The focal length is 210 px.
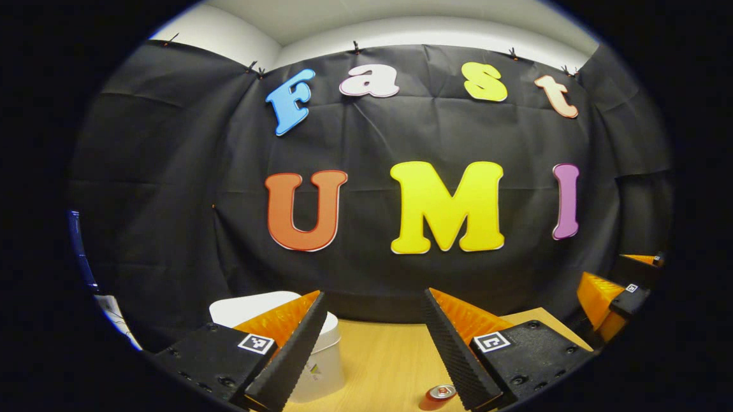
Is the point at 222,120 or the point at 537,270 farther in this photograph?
the point at 222,120

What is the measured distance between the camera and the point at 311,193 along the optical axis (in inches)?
23.67

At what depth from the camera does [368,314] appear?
0.559m

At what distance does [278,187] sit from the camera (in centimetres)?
60.7

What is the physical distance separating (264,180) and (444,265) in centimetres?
65.0

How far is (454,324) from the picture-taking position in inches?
3.41

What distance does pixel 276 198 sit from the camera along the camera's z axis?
0.605 metres

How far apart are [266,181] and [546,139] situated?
1023 mm

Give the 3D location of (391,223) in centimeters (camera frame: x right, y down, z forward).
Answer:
(7.0, 5.6, 57.5)

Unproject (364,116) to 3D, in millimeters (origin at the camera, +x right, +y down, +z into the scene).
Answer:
(-11, -336, 613)

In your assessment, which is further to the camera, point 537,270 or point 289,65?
point 289,65

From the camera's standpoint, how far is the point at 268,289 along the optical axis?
58.4 cm

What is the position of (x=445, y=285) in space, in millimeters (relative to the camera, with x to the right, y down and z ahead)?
(235, 275, 540)

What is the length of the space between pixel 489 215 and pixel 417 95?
20.38 inches

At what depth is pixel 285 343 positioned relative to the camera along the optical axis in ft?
0.228

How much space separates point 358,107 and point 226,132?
563mm

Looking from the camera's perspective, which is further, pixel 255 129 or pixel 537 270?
pixel 255 129

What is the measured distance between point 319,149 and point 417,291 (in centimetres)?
59.0

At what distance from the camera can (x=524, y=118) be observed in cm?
53.3

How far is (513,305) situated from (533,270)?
171 millimetres

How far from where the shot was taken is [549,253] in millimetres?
491
